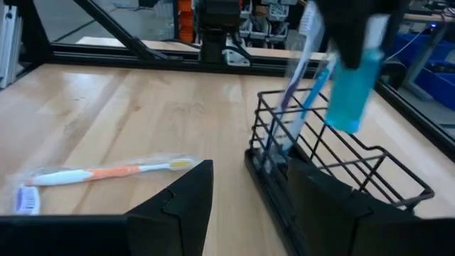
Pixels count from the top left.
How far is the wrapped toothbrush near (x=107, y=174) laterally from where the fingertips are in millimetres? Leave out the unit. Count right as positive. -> -151
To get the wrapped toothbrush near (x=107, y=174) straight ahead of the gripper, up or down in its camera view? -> down
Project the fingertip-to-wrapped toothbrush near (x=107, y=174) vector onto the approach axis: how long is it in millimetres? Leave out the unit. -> 132
